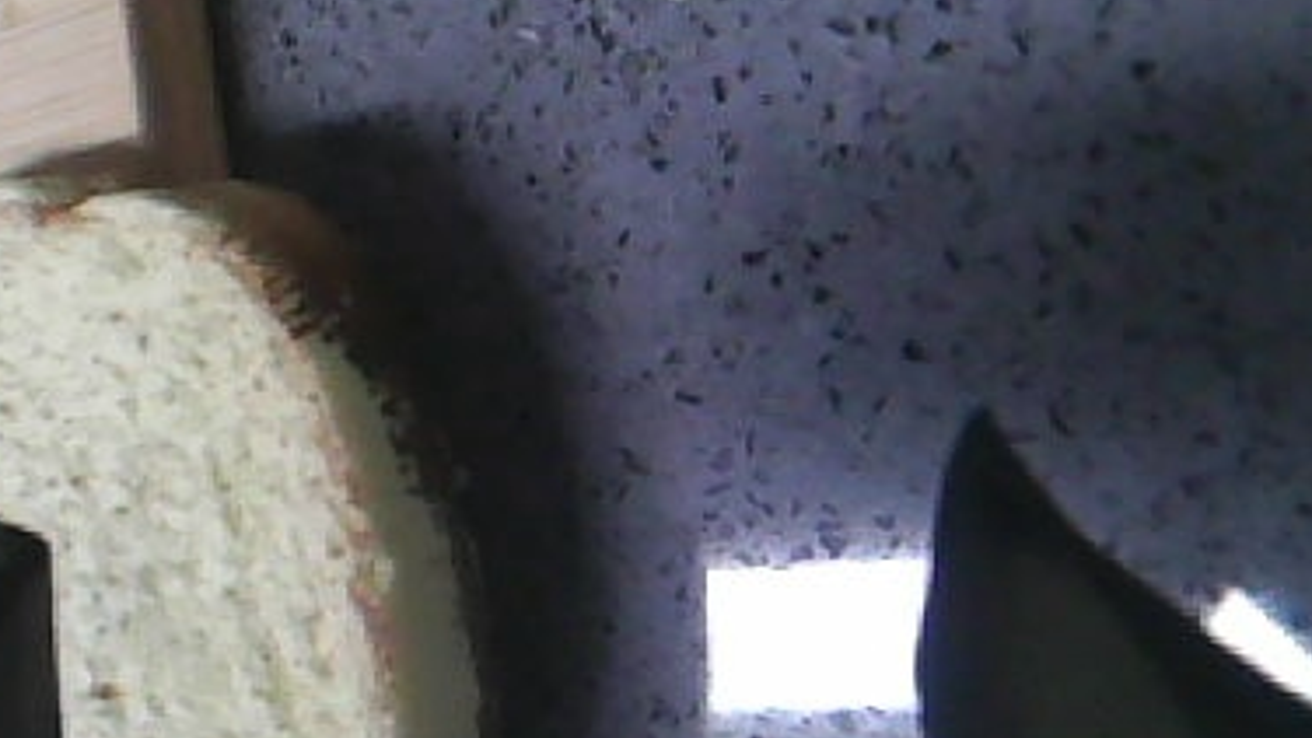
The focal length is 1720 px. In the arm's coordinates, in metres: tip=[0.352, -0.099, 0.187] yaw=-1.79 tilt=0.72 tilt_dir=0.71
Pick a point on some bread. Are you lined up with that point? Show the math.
Bread: pixel (120, 372)
Going straight down, the gripper lands at: (924, 475)
Gap right in the image ≈ -0.085 m
Gap up in the image ≈ 0.012 m
Image right, in the arm's axes = (cos(yaw), sin(yaw)) = (cos(-1.79), sin(-1.79)) = (-0.217, -0.976)
Image up, in the arm's axes = (-sin(yaw), cos(yaw)) = (0.976, -0.217)
Move = gap right * image right + gap up * image up = -0.085 * (-0.217, -0.976) + 0.012 * (0.976, -0.217) = (0.030, 0.080) m
New position = tip + move = (0.352, -0.099) + (0.030, 0.080) = (0.382, -0.019) m
Distance to move = sqrt(0.030^2 + 0.080^2) = 0.085 m
Lined up (within 0.02 m)? 0.085 >= 0.02, so no
